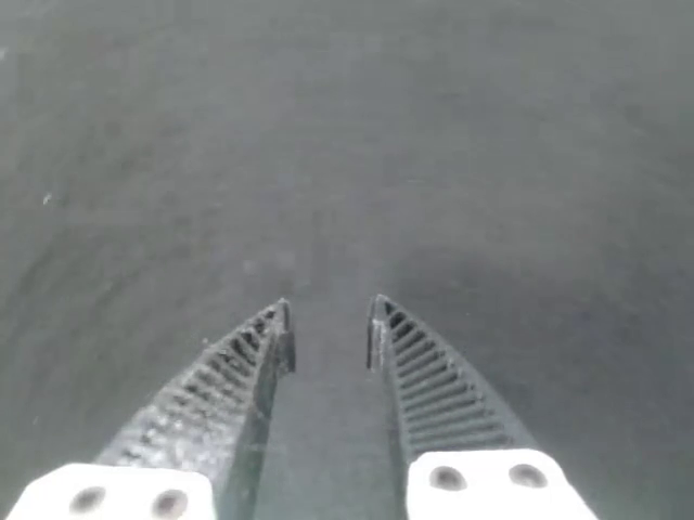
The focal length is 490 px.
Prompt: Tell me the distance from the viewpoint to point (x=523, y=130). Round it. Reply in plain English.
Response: I'd estimate 7 inches.

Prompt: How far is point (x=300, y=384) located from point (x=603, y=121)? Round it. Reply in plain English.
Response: Roughly 5 inches.

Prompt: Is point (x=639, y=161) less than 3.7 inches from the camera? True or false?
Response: false

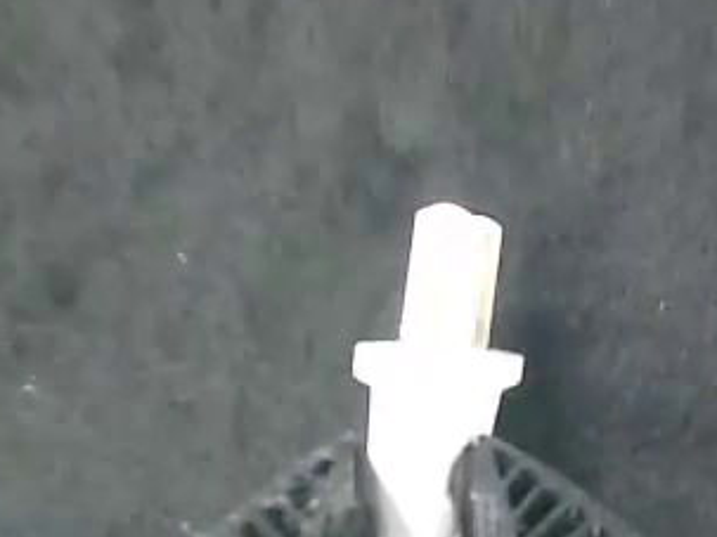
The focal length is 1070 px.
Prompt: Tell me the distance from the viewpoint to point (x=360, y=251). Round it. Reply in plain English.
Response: I'd estimate 6 inches.

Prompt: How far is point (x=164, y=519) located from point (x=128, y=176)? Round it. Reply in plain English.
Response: Roughly 2 inches.

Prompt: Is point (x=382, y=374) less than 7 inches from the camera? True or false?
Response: true

